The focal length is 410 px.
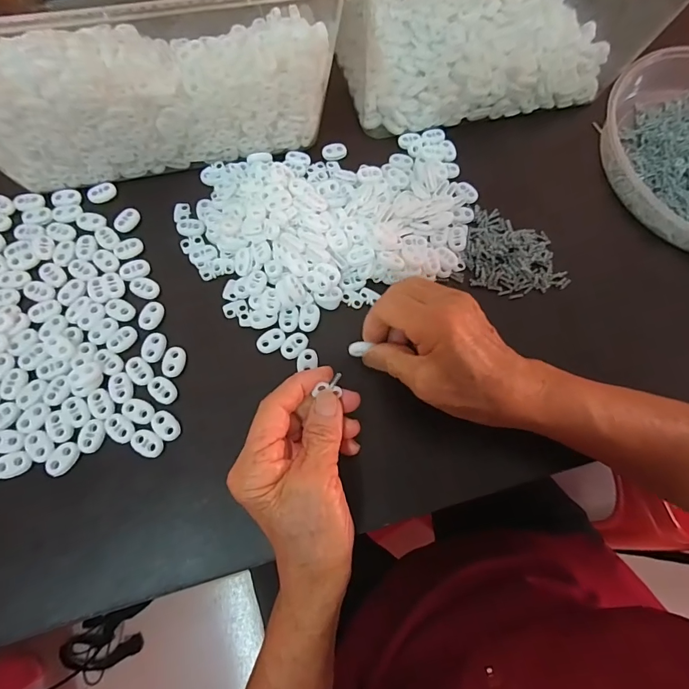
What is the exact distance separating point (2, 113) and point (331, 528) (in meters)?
0.332

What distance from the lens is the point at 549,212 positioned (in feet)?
1.235

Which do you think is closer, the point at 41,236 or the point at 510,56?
the point at 41,236

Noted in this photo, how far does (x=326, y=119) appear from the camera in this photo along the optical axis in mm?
388

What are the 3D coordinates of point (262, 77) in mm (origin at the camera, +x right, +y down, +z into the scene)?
(-59, -192, 295)

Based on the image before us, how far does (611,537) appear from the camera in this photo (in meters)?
0.741

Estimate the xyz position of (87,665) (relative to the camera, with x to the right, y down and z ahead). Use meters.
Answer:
(-0.504, 0.631, 0.817)

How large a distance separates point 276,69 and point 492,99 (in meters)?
0.210

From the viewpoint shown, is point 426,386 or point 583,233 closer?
point 426,386

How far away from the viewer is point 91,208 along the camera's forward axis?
1.125 ft

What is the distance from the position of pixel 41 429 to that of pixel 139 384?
0.222ft

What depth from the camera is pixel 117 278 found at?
0.322 meters

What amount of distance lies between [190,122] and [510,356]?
289 mm

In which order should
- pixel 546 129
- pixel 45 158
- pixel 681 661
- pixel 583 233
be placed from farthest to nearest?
pixel 546 129, pixel 583 233, pixel 45 158, pixel 681 661

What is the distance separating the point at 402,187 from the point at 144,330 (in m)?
0.244

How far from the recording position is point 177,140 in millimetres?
327

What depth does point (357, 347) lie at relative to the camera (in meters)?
0.304

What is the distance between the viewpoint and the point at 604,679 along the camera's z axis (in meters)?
0.216

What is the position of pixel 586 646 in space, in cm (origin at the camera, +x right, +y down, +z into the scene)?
(13.8, 17.2, 23.7)

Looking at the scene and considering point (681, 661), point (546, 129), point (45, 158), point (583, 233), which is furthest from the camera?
point (546, 129)

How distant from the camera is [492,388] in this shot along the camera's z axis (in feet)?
0.795

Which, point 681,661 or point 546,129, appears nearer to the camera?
point 681,661

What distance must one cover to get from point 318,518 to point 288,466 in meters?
0.032
